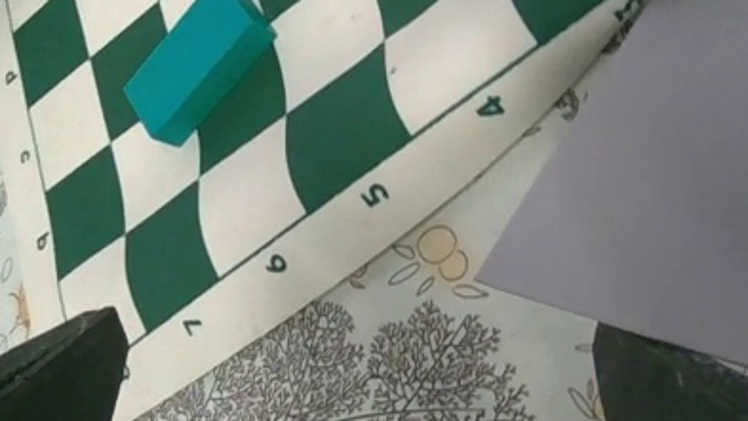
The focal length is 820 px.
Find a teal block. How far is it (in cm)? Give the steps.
Position in the image: (221, 35)
Opposite edges: (142, 124), (251, 1)
Size in pixels = √((251 − 142)² + (124 − 1)²) = 164 px
Actual size ≈ 5.2 cm
Distance from the camera = focal length × actual size / size in pixels = 820 × 5.2 / 164 = 26.0 cm
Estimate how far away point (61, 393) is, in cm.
12.1
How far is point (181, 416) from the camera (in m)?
0.25
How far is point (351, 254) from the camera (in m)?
0.23
